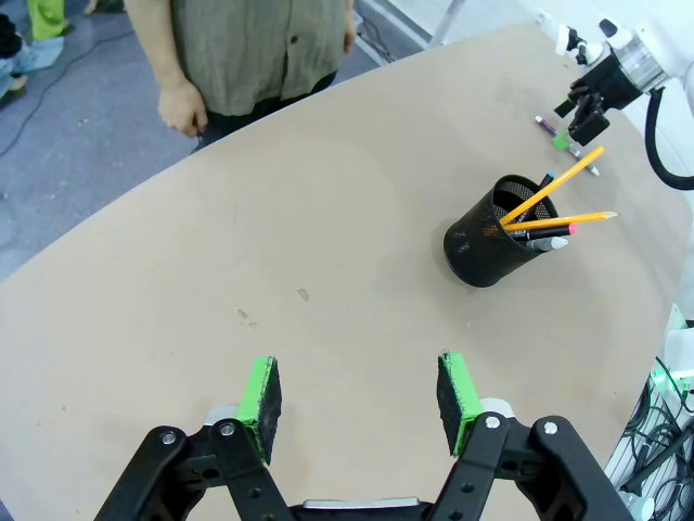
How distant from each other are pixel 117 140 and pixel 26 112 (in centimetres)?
60.6

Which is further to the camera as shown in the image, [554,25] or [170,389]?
[554,25]

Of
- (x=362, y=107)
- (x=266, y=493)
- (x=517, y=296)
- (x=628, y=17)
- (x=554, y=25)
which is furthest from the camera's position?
(x=554, y=25)

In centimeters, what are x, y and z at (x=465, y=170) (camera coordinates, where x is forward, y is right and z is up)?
(46.3, 14.8, 11.7)

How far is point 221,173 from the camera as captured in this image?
15.04 inches

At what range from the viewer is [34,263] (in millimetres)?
301

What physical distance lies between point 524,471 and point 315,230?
0.31 metres

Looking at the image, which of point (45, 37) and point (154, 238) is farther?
point (45, 37)

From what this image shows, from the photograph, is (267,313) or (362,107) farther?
(362,107)

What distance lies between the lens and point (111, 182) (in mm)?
1299

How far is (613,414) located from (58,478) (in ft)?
2.03

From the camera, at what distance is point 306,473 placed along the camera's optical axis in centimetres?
30.3

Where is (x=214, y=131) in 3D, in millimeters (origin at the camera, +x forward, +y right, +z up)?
(689, -251, 253)

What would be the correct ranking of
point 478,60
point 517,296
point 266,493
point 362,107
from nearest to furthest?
point 266,493
point 517,296
point 362,107
point 478,60

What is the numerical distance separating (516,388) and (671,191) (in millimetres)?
637

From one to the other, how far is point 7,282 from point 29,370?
9.4 centimetres

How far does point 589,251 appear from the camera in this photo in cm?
47.5

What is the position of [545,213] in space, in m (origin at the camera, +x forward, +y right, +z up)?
(0.354, 0.198, 0.052)

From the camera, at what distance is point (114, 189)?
1.30 m

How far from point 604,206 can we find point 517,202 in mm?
270

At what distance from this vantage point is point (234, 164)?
38.8 centimetres

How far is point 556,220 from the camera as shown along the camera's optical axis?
0.32m

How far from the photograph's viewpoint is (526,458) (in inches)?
3.84
